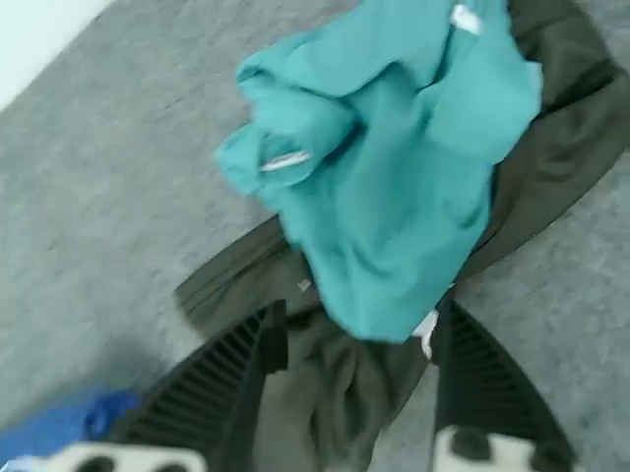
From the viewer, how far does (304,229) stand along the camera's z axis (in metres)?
0.232

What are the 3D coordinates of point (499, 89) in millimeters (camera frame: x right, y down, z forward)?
(84, -66, 201)

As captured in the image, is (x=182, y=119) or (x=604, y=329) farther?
(x=182, y=119)

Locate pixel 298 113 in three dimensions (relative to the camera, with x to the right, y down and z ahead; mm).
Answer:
(-7, -59, 214)

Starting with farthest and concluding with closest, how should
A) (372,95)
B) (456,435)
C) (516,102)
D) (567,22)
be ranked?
(567,22)
(372,95)
(516,102)
(456,435)

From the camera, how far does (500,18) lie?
21.4 centimetres

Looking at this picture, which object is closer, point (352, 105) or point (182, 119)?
point (352, 105)

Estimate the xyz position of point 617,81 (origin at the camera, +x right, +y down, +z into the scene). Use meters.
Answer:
(0.152, -0.078, 0.221)

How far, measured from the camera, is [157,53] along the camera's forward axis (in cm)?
33.1

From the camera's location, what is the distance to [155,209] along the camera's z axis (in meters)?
0.314

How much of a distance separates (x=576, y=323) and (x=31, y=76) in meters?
0.423

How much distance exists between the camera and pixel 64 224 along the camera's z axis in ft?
1.082

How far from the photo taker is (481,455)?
0.074 meters

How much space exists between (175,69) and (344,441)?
0.273m

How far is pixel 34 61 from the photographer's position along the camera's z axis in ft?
1.161

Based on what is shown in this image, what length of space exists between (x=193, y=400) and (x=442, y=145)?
6.72 inches

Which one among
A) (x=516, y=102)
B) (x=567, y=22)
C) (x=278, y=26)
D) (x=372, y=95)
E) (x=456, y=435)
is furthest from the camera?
(x=278, y=26)

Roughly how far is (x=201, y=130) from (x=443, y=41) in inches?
6.93

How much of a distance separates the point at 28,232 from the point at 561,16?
0.385m

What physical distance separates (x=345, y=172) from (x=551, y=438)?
0.546 ft

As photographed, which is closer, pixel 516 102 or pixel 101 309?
pixel 516 102

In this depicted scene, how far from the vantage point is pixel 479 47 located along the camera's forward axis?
0.673 feet

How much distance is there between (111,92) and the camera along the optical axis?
336 millimetres
